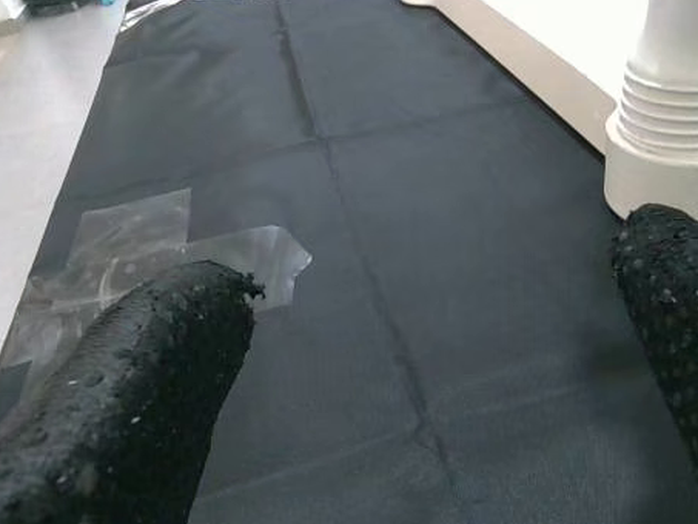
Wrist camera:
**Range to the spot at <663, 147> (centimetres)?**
The camera is 22.5 cm from the spot at <663, 147>.

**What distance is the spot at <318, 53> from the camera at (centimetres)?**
Depth: 46.3 cm.

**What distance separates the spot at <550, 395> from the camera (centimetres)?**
Estimated at 20.5 cm.

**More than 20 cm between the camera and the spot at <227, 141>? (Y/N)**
Y.

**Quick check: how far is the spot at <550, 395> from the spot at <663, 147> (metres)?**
Roughly 0.103 m in a straight line.

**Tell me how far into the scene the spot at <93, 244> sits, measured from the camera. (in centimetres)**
Around 31.8 cm.

